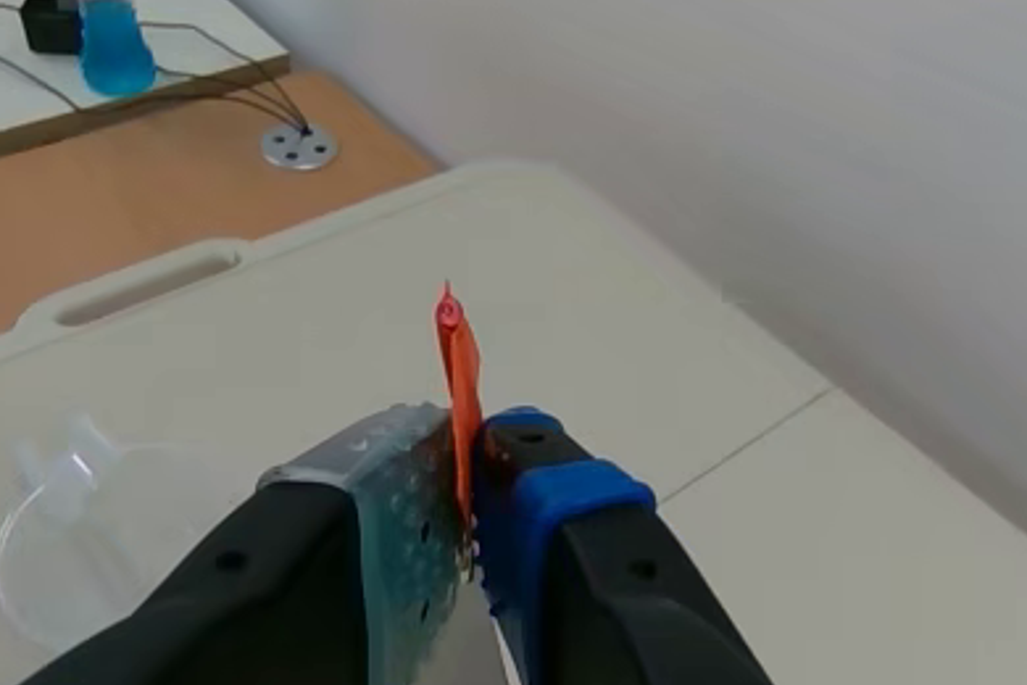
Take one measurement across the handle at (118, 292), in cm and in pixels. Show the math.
Real size ≈ 13.1 cm
Endpoints: (16, 328), (249, 246)
Size in the image = √((249 - 16)² + (328 - 246)²) = 247 px
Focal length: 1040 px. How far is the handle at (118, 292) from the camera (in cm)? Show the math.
Depth = focal length × real size / size in the image = 1040 × 13.1 / 247 = 55.2 cm
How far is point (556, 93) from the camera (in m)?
0.85
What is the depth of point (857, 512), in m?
0.52
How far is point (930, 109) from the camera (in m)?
0.62
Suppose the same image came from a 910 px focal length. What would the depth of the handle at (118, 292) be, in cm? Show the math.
Depth = focal length × real size / size in the image = 910 × 13.1 / 247 = 48.3 cm
